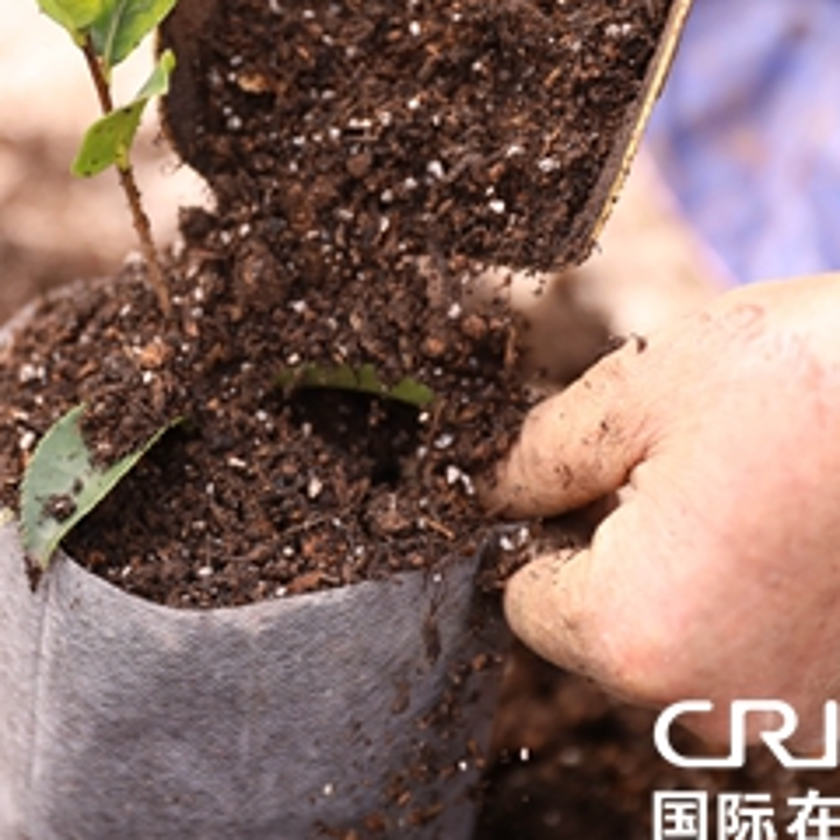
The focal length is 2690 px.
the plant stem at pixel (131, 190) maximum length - 1.9 inches.
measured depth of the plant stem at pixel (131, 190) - 17.9 inches.
